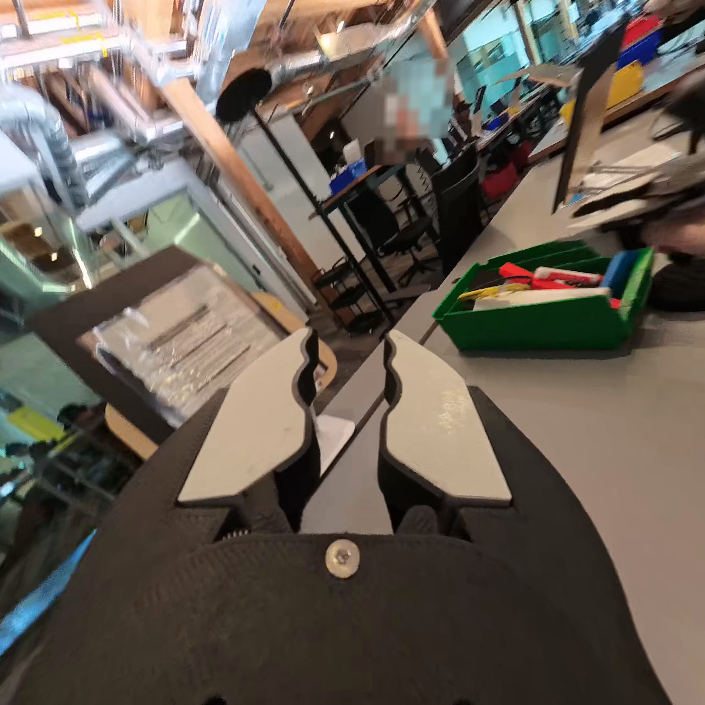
Query: Camera-to-spot at pixel 261,200 range?
A. 294 cm B. 101 cm C. 172 cm
Result: A.
Query: How much distance separates the camera from the spot at pixel 416,398?
A. 9 cm B. 14 cm
Result: A.
Query: camera to the spot at pixel 89,83 distance pls
A. 113 cm B. 240 cm
Result: B.
Query: How much further from the camera does the spot at pixel 17,524 appear to be than the spot at pixel 154,357?
A. 181 cm B. 363 cm C. 730 cm D. 1468 cm
Result: B.
Query: 600 cm — is the spot at pixel 162,234 closer than that to the camera?
A. No B. Yes
Result: B.
